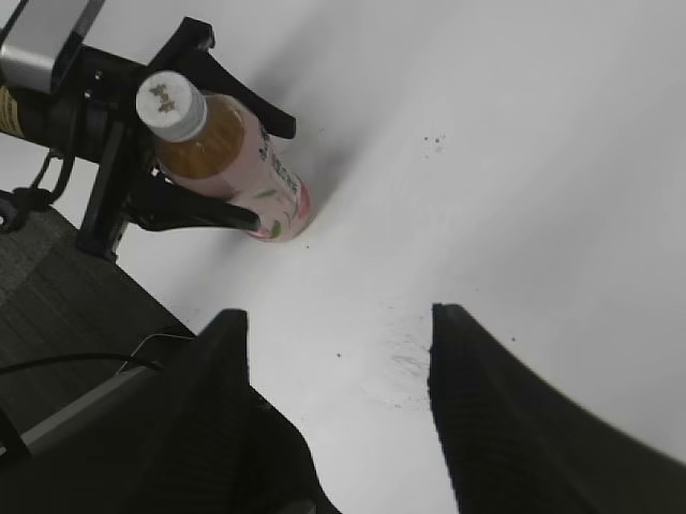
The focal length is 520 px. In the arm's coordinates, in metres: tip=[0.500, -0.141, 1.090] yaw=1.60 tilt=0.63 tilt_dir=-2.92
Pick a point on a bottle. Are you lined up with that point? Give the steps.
Bottle: at (232, 161)
Going straight down, the gripper lands at: (389, 340)
Gap right in the picture ≈ -0.076 m
Gap up in the picture ≈ 0.098 m
Picture right, in the arm's axes = (cos(yaw), sin(yaw)) = (cos(1.60), sin(1.60)) = (-0.029, 1.000)
Picture up, in the arm's axes = (-sin(yaw), cos(yaw)) = (-1.000, -0.029)
Move = gap right × picture right + gap up × picture up = -0.076 × (-0.029, 1.000) + 0.098 × (-1.000, -0.029) = (-0.096, -0.079) m
New position = tip + move = (0.500, -0.141) + (-0.096, -0.079) = (0.404, -0.220) m
Length of the move = √((-0.096)² + (-0.079)²) = 0.124 m
Lined up (within 0.02 m)? 0.124 ≥ 0.02, so no
